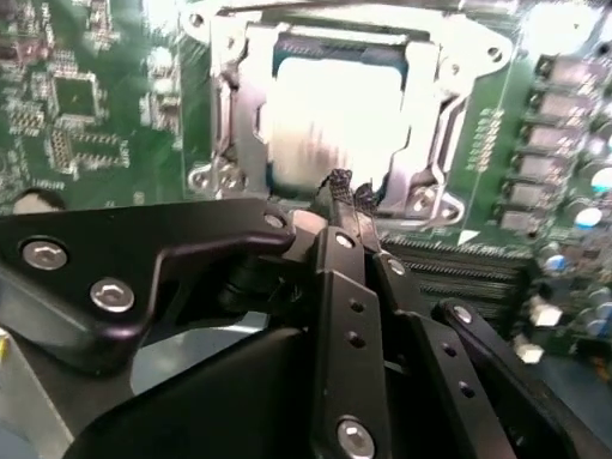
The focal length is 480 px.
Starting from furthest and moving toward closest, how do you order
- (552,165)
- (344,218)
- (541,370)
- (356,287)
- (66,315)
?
(541,370)
(552,165)
(344,218)
(356,287)
(66,315)

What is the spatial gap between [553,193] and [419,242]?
50 mm

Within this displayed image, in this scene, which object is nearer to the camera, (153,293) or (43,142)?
(153,293)

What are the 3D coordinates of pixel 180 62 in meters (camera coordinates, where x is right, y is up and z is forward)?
(-0.042, 0.055, 0.159)

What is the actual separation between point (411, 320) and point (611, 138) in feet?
0.34

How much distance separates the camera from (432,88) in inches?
5.97

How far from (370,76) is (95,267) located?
0.11 metres

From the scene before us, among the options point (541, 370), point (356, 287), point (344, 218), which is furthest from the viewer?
point (541, 370)

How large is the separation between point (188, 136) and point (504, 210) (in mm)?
116

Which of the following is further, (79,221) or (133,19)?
(133,19)

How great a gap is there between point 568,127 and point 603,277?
6.6 centimetres

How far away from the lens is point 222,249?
9.6cm

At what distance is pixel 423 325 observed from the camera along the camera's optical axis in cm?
9.7

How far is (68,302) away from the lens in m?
0.07

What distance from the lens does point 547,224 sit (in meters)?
0.17

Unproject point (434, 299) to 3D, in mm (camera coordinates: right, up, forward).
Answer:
(53, -29, 195)

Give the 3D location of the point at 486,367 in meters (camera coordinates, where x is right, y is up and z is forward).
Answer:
(0.040, -0.030, 0.104)

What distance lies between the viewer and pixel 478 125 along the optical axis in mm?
160

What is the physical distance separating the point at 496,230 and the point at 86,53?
0.520 feet

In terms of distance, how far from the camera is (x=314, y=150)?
16.2cm

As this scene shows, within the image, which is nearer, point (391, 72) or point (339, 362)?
point (339, 362)

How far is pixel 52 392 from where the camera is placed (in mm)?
64

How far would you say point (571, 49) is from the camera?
14.6cm
